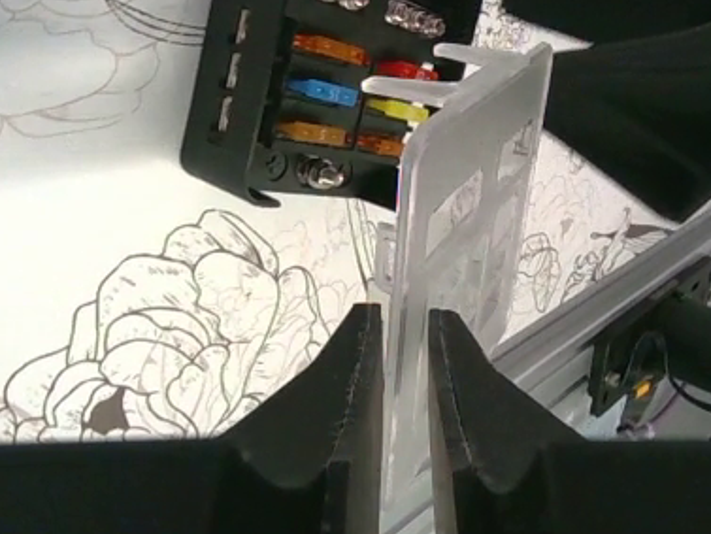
What is the depth value of point 283,453? In meters, please. Answer: about 0.078 m
What is the depth value of point 596,338? In meters, please. Answer: about 0.504 m
What is the depth value of point 123,16? In meters, please. Answer: about 0.200 m
What is the depth value of point 632,102? In meters, please. Answer: about 0.219 m
What is the depth value of point 114,291? In meters, please. Answer: about 0.227 m
What is the depth value of point 321,248? In meters, please. Answer: about 0.283 m
please estimate depth for point 606,319
In meters, please. Answer: about 0.505 m
What's the distance between point 596,338 and point 606,319? In meters, please. Answer: about 0.015 m
